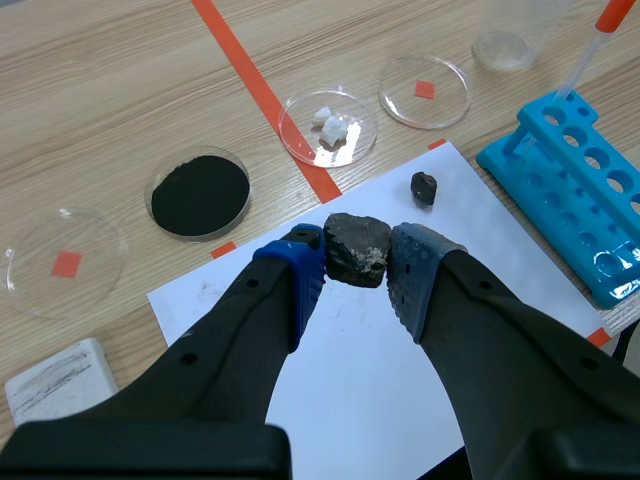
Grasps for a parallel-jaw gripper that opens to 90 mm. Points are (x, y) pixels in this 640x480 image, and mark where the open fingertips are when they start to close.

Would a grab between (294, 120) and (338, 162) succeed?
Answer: No

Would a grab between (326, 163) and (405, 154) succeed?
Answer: No

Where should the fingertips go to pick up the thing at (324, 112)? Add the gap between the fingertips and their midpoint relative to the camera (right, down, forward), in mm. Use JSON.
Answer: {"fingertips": [[301, 128], [358, 131]], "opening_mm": 54, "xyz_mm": [6, -110, 369]}

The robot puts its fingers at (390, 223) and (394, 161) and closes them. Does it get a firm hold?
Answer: No

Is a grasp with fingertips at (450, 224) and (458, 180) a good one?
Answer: No

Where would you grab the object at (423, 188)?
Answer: [[396, 182], [446, 203]]

